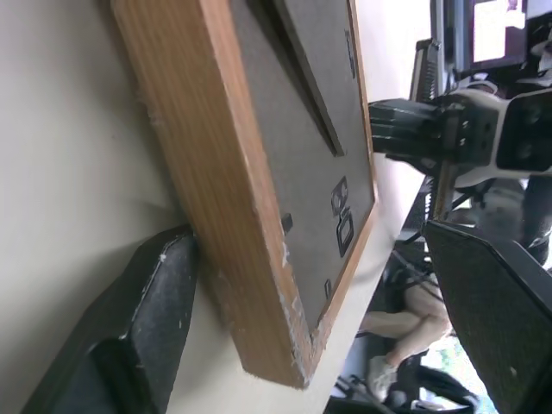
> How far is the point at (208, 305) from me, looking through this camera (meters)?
0.102
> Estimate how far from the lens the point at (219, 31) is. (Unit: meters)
0.064
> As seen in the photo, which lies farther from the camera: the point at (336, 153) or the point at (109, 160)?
point at (336, 153)
